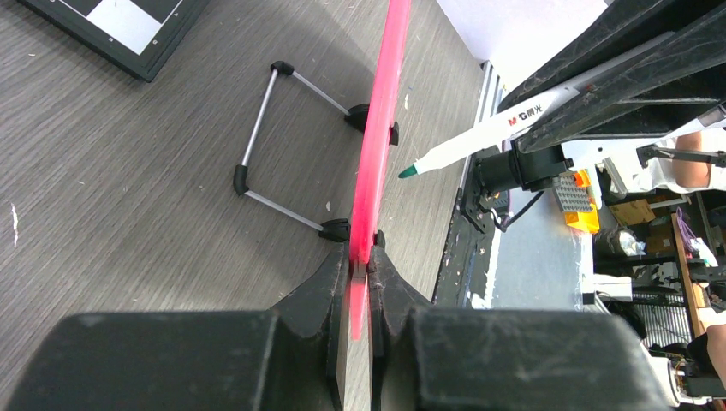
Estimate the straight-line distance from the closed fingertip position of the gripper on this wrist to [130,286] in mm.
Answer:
188

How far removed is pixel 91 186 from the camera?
0.246m

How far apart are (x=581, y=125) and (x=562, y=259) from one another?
2.606 feet

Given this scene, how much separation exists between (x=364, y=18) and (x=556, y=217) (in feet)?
2.149

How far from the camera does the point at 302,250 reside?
35.3 centimetres

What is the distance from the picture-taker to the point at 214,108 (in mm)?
321

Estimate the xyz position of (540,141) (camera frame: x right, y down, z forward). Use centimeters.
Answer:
(7.1, -2.7, 14.8)

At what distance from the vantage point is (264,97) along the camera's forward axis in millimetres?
360

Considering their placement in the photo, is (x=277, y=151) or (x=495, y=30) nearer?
(x=277, y=151)

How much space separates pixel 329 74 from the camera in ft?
1.420

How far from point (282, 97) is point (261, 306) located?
20.8 centimetres

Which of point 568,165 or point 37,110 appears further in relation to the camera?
point 568,165

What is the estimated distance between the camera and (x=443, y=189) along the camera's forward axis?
554 mm

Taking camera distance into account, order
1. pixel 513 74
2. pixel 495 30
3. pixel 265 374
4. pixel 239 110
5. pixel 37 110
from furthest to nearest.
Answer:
pixel 513 74
pixel 495 30
pixel 239 110
pixel 37 110
pixel 265 374

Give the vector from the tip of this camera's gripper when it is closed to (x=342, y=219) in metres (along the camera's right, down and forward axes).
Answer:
(-0.018, -0.006, 0.243)

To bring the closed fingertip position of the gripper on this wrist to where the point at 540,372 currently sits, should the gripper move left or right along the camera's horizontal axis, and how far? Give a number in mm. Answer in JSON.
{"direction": "right", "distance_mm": 17}

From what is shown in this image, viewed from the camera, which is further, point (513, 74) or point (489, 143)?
point (513, 74)

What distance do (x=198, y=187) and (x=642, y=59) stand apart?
288 millimetres

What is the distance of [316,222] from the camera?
372mm

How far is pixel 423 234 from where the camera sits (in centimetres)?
49.2

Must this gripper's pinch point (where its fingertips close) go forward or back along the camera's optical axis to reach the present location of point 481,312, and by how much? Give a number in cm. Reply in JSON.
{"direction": "back", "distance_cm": 11.5}

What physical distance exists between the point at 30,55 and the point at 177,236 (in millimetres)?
149

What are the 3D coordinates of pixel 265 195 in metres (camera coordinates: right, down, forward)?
(-0.088, -0.011, 0.339)

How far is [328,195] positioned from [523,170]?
12.78 inches

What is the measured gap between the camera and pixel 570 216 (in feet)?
3.003

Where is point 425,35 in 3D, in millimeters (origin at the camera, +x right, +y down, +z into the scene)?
(108, -292, 624)

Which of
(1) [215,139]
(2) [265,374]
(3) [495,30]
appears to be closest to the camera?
(2) [265,374]
